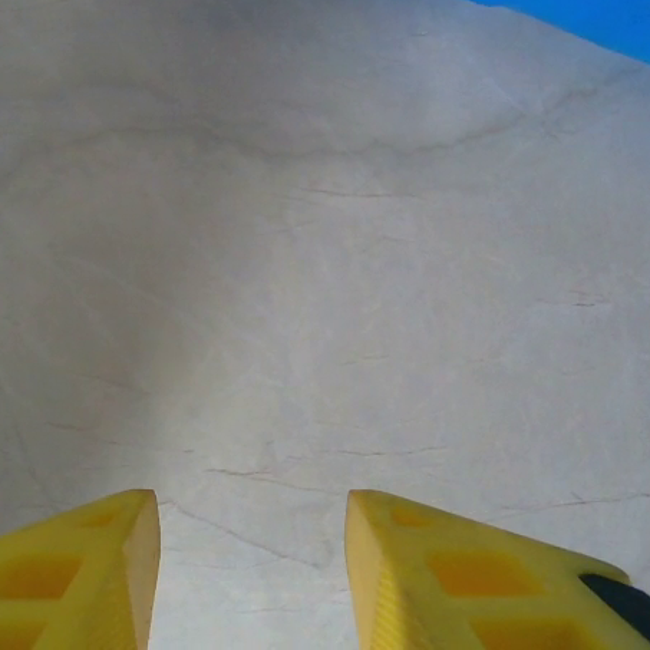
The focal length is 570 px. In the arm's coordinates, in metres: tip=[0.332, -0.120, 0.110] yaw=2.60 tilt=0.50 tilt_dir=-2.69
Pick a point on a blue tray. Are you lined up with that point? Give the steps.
Blue tray: at (646, 10)
Going straight down, the gripper lands at: (168, 408)
Error right in the image ≈ 0.131 m
Error up in the image ≈ 0.116 m
Image right, in the arm's axes = (cos(yaw), sin(yaw)) = (cos(2.60), sin(2.60)) = (-0.857, 0.516)
Image up, in the arm's axes = (-sin(yaw), cos(yaw)) = (-0.516, -0.857)
Move = error right × image right + error up × image up = 0.131 × (-0.857, 0.516) + 0.116 × (-0.516, -0.857) = (-0.172, -0.032) m
Goal = tip + move = (0.332, -0.120) + (-0.172, -0.032) = (0.160, -0.152) m
Length of the move = √((-0.172)² + (-0.032)²) = 0.175 m
Lined up (within 0.02 m)? 0.175 ≥ 0.02, so no
